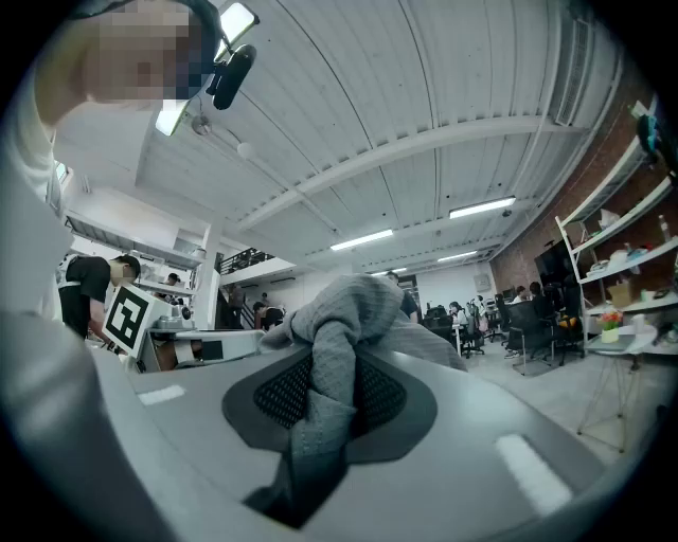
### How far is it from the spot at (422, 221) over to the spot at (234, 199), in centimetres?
around 354.4cm

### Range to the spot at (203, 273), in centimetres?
around 203.4cm

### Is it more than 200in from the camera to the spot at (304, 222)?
nope

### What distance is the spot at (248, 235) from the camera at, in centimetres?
around 310.9cm

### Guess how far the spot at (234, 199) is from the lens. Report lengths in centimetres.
around 219.8cm

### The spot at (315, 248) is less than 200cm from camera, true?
nope

